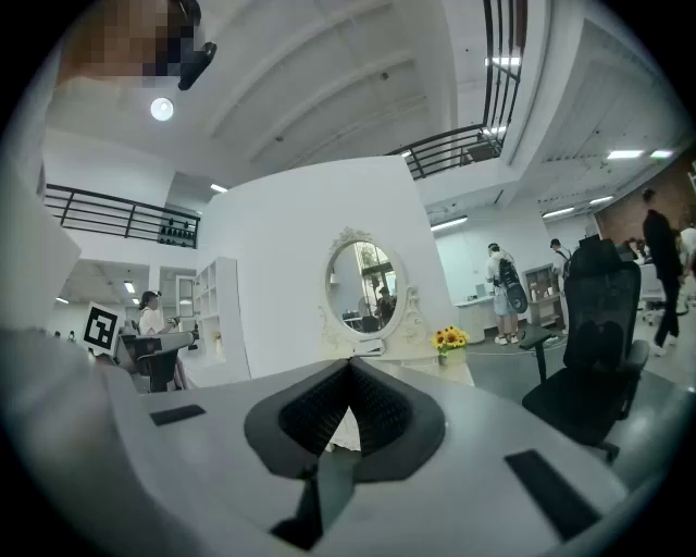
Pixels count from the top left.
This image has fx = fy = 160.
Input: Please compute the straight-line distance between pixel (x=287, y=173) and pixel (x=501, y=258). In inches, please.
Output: Around 125 inches.
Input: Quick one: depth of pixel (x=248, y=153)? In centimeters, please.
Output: Around 371 centimeters.
